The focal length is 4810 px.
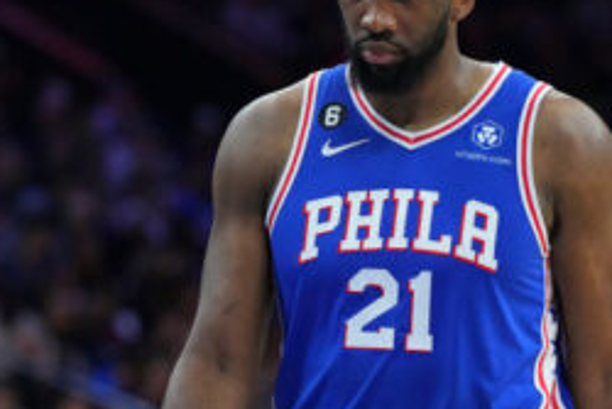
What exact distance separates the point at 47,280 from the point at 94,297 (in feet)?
1.41

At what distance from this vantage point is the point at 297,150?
30.6 ft

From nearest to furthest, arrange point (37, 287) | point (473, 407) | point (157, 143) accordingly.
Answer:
1. point (473, 407)
2. point (37, 287)
3. point (157, 143)

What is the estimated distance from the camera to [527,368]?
9130mm

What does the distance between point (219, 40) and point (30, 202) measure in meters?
11.8

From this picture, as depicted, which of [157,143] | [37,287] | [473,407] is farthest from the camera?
[157,143]

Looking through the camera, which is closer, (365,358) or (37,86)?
(365,358)

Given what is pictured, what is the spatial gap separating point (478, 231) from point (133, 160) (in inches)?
1057

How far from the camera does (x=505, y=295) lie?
9.04m

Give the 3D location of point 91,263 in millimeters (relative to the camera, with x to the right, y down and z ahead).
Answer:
(-1362, 374, 30572)

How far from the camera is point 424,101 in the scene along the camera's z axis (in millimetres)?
9233

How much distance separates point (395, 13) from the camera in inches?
357

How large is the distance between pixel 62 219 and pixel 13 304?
2.69 metres

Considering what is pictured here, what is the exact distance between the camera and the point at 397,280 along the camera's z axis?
8.99m

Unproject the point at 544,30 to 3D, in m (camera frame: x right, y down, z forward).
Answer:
(2.19, -1.59, 44.08)

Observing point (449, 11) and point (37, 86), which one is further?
point (37, 86)

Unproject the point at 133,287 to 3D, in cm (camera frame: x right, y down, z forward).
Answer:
(-112, 54, 3110)

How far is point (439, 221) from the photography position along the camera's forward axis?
9.00 metres

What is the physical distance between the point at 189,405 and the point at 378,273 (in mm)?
591

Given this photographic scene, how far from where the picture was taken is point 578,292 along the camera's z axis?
30.2ft

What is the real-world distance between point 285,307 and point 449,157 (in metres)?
0.46

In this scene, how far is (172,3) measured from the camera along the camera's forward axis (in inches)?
1791

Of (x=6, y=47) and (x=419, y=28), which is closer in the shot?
(x=419, y=28)
